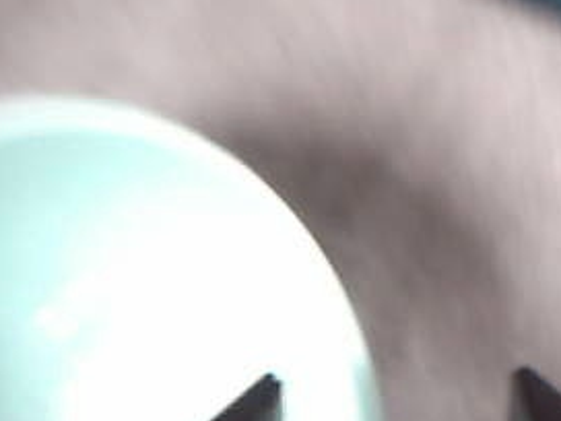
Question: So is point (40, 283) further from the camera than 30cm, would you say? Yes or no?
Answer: no

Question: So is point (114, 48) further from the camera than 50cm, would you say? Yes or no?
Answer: no

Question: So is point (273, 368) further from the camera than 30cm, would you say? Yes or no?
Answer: no

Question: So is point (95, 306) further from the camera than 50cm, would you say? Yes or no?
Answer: no

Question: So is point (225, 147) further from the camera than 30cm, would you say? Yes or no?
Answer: no

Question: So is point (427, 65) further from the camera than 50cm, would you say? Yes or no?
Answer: no

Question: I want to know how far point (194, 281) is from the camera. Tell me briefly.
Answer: The depth of point (194, 281) is 21.3cm.

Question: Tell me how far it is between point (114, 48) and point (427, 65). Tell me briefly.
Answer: Point (427, 65) lies at a distance from point (114, 48) of about 7.8cm.

